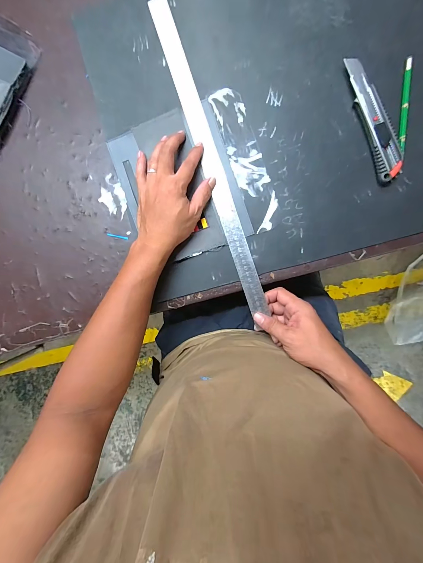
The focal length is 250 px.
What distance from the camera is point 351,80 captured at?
1.117 ft

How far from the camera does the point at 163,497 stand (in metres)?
0.190

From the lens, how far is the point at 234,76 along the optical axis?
1.202ft

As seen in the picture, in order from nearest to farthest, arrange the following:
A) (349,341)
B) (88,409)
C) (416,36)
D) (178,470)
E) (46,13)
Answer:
(178,470), (88,409), (416,36), (46,13), (349,341)

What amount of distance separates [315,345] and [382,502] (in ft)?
0.509

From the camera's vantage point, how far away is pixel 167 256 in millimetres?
361

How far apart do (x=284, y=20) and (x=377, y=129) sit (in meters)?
0.212

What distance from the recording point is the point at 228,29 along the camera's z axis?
0.362 m

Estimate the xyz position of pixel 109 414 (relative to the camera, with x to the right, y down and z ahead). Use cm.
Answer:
(-13.8, 18.0, 33.5)

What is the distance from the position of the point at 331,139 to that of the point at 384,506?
42.4 centimetres

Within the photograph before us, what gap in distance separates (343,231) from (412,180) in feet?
0.374

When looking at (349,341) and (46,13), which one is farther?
(349,341)

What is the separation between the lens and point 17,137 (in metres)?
0.408

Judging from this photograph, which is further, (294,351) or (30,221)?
(30,221)

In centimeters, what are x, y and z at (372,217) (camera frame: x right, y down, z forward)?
(24.0, -9.6, 36.3)

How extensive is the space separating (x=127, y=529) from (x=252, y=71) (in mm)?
548

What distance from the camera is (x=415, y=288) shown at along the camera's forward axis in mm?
1052

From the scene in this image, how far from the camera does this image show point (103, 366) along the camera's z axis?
1.049 feet

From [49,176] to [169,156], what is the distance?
220 millimetres

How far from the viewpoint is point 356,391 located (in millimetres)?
313

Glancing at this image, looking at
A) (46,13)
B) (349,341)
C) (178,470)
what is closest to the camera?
(178,470)

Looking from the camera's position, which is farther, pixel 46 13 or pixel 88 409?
pixel 46 13

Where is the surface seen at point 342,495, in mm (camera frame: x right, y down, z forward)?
(107, 175, 203)
